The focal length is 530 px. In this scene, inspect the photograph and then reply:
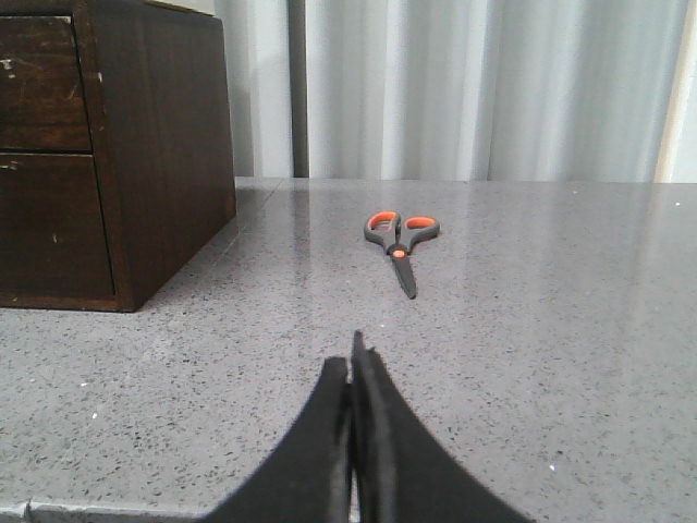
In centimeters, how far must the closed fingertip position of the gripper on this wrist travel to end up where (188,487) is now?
15.3

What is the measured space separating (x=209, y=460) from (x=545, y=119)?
680 millimetres

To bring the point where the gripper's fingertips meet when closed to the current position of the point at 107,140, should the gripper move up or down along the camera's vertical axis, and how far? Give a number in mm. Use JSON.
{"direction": "up", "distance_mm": 101}

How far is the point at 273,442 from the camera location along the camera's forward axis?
259mm

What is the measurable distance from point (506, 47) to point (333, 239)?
1.300 ft

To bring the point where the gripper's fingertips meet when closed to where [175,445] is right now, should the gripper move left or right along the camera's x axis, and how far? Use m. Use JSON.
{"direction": "left", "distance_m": 0.084}

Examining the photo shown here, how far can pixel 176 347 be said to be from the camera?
1.119 ft

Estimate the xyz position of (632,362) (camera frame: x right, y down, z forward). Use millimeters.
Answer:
(173, 69, 327)

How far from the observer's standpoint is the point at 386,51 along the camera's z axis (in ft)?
2.41

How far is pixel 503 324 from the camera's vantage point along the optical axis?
37.2 centimetres

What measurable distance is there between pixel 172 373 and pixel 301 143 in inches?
21.08

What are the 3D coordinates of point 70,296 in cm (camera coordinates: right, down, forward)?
(-19.4, 3.4, 38.2)

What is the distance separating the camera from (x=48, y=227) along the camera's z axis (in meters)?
0.36

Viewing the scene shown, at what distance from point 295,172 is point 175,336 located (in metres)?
0.49

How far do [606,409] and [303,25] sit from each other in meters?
0.63

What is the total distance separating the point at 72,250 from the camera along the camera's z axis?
1.207 ft

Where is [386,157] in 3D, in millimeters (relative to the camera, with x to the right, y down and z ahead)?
(60, -134, 786)

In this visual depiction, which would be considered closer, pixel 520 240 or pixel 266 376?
pixel 266 376

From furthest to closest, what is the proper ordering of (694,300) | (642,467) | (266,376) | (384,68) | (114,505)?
1. (384,68)
2. (694,300)
3. (266,376)
4. (642,467)
5. (114,505)

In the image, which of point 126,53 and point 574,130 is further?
point 574,130

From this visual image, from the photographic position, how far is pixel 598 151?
0.78 metres

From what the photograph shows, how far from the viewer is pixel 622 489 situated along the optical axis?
0.23 meters

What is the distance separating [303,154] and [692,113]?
542mm

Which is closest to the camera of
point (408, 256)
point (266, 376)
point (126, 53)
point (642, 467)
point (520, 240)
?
point (642, 467)

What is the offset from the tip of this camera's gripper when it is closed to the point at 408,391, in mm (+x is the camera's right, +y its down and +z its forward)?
(32, 47, 181)

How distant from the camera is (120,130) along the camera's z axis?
13.93 inches

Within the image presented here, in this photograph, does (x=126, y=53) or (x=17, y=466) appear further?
(x=126, y=53)
